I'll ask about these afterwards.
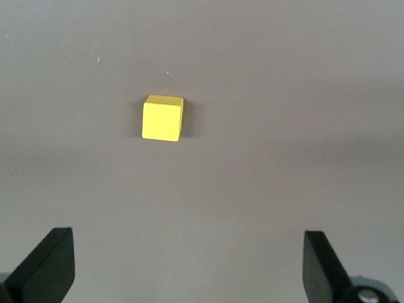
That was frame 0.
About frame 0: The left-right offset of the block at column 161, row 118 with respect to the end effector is 6.1 centimetres left.
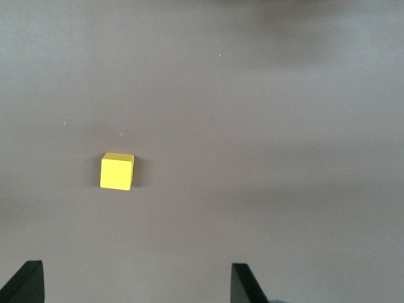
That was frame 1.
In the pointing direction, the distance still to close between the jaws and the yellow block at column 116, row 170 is 36.1 centimetres.
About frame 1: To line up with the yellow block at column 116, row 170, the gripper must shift left.
